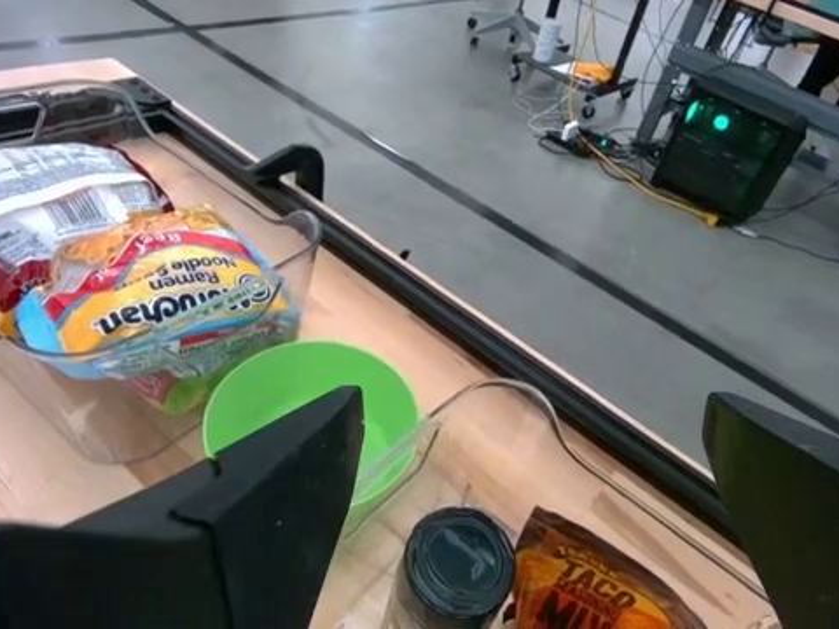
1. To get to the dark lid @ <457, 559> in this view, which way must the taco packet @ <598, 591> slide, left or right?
left
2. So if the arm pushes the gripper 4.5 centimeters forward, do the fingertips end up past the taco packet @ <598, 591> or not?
no
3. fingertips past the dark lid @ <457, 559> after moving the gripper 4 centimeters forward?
no
